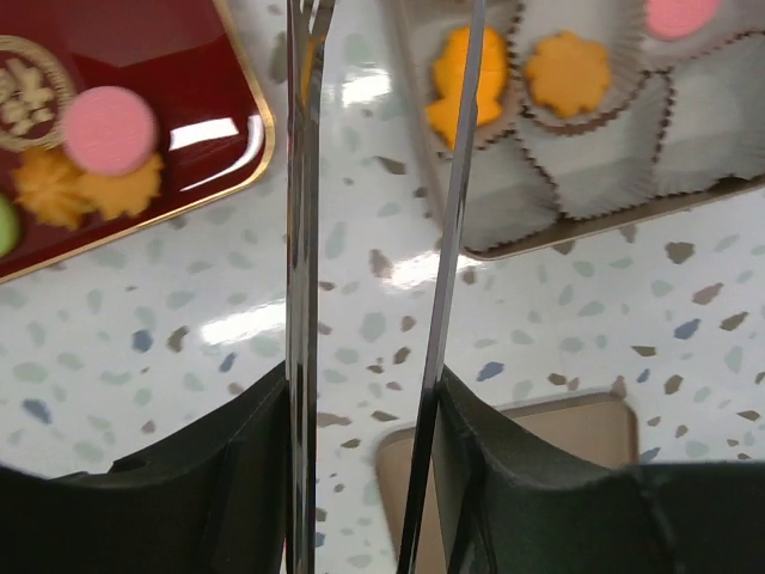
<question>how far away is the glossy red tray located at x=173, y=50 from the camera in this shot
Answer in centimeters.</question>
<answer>23.6 cm</answer>
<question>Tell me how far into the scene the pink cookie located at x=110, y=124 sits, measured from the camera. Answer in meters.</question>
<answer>0.230 m</answer>
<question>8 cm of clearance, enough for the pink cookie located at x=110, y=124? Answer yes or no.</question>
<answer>yes</answer>
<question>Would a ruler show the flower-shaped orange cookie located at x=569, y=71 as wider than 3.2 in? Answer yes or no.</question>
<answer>no</answer>
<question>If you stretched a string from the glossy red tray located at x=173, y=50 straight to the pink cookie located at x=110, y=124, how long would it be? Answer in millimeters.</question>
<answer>50 mm</answer>
